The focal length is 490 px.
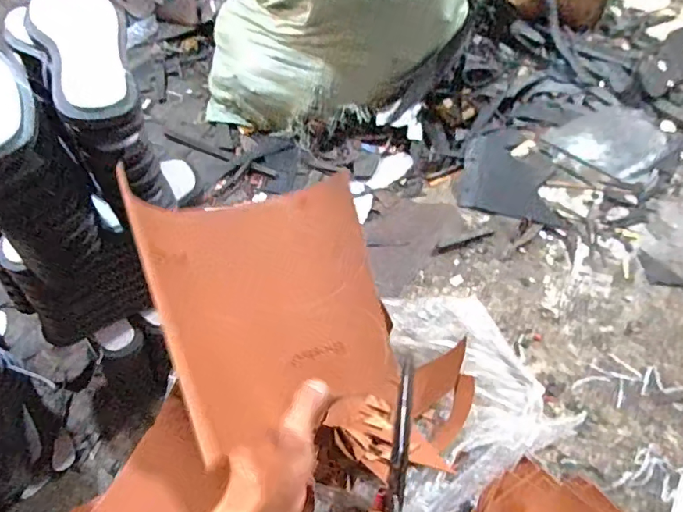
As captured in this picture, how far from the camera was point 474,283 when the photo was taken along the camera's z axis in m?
0.814

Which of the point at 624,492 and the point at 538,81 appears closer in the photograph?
the point at 624,492

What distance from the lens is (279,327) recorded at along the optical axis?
382 mm

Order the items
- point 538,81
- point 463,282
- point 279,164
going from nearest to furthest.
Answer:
point 463,282, point 279,164, point 538,81

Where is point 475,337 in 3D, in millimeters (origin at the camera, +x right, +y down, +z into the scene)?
(177, 115, 704)

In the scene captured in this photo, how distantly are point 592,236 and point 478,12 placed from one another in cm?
58.3

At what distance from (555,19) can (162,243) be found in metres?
1.159

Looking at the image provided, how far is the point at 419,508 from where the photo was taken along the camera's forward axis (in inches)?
21.82

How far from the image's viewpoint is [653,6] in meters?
1.312

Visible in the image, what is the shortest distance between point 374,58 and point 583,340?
59.9 centimetres

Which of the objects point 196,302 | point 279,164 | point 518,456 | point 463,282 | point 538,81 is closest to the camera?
point 196,302

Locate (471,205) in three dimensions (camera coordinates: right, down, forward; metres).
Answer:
(0.212, -0.081, 0.905)

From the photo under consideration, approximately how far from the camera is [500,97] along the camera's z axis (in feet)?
3.456

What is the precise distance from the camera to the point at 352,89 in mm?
990

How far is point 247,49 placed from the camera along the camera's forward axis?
0.997 meters

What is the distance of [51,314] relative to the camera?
51.0 centimetres

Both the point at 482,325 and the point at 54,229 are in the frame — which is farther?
the point at 482,325

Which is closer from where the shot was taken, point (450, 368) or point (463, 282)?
point (450, 368)

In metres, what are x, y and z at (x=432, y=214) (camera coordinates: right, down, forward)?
(0.149, -0.068, 0.908)

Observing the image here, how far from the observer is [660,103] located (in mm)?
1083

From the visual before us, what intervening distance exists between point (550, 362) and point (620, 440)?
0.412 feet

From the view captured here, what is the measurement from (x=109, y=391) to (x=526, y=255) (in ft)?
2.284

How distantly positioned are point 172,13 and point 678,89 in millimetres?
1116
